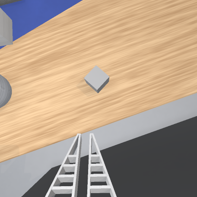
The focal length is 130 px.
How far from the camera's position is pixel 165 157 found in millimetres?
480

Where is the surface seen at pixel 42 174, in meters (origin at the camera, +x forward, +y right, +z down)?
(0.935, -0.409, 0.561)

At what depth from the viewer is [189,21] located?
24.5 cm

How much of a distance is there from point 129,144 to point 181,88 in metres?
0.680

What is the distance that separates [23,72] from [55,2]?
162mm

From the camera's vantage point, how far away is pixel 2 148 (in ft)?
0.746

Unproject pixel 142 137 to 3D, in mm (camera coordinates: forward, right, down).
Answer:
(870, 304, 273)

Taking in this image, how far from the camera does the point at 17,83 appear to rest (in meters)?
0.244

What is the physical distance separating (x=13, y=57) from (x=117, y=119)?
0.776 feet

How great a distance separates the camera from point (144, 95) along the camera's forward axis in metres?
0.228

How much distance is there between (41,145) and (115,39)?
24.2 centimetres

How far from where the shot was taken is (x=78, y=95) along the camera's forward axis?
9.24 inches

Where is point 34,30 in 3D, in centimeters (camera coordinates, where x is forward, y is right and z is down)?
(25.9, -13.0, -13.9)

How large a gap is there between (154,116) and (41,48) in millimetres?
916

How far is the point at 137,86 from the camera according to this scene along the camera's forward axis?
232 millimetres

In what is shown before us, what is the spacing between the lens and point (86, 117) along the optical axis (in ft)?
0.748

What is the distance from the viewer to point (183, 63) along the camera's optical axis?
0.767 ft
